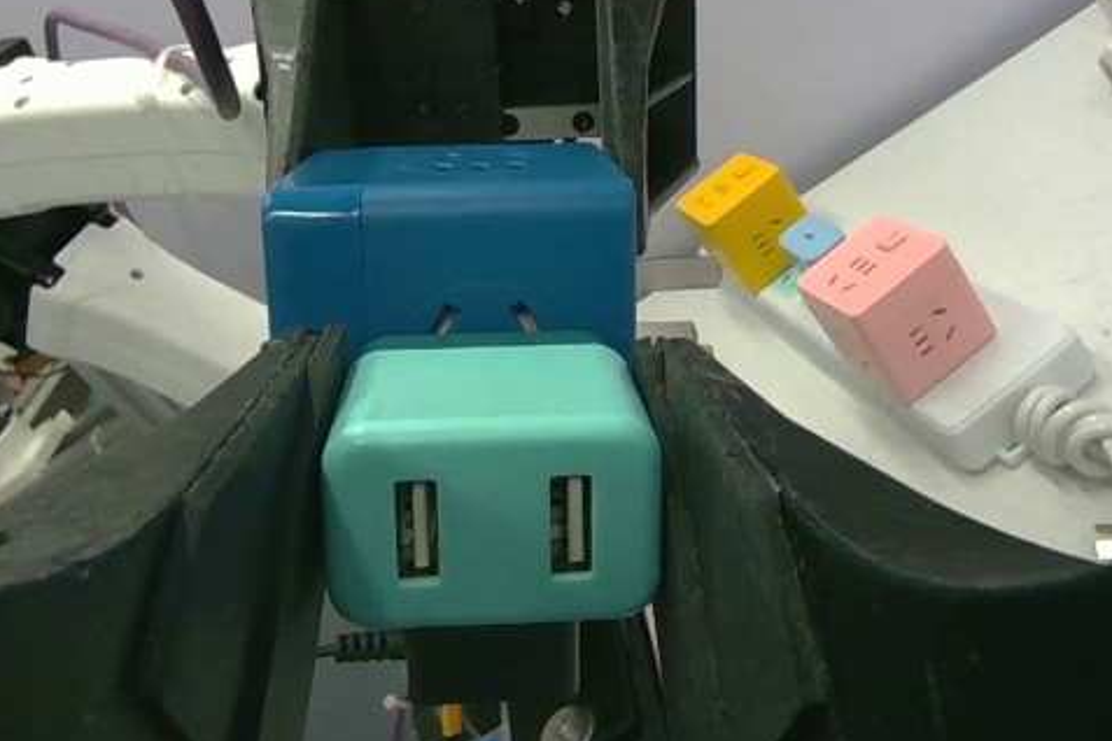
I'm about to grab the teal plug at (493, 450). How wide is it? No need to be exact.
4 centimetres
